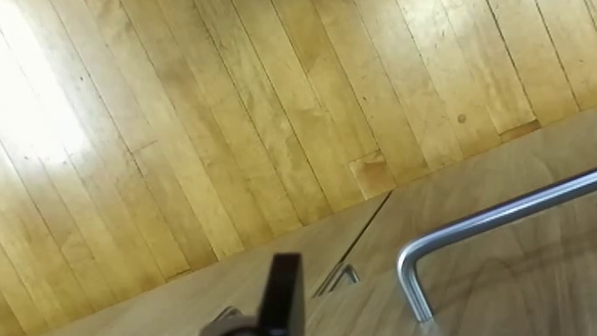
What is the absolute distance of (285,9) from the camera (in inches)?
37.91

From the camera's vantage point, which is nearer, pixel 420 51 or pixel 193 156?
pixel 420 51

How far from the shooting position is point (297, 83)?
0.977 metres

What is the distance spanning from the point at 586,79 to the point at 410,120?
9.75 inches

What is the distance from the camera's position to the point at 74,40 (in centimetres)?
108.9

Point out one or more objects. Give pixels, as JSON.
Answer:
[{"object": "handle", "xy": [542, 202]}]

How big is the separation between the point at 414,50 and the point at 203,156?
1.233 ft

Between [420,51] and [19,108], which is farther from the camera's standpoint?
[19,108]

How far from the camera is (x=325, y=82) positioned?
0.963 m

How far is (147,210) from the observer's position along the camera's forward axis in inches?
43.26

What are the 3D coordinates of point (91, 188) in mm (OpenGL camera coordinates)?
(-352, -37, -1128)

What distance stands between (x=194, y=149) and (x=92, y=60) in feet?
0.727

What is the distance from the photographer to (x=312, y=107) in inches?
38.40

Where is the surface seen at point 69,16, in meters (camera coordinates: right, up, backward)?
(-0.366, 0.242, -1.085)

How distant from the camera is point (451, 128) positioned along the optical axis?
3.016 ft

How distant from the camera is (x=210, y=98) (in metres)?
1.026

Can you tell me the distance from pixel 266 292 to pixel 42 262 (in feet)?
3.792
